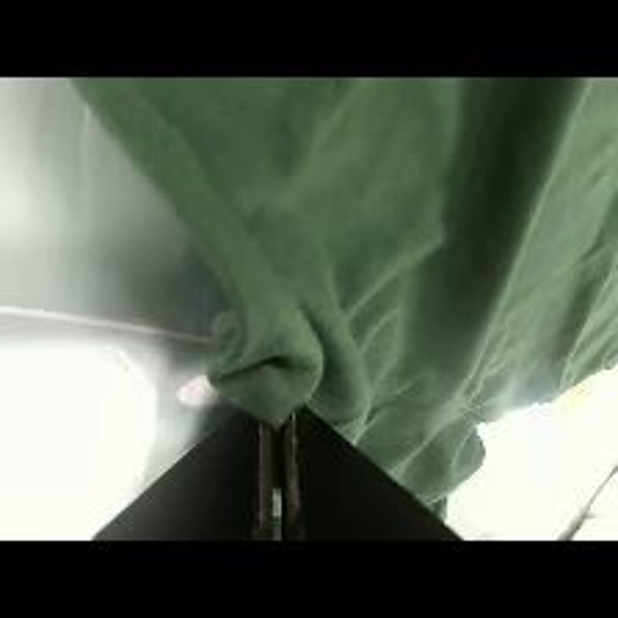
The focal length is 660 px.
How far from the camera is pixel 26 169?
0.12 metres
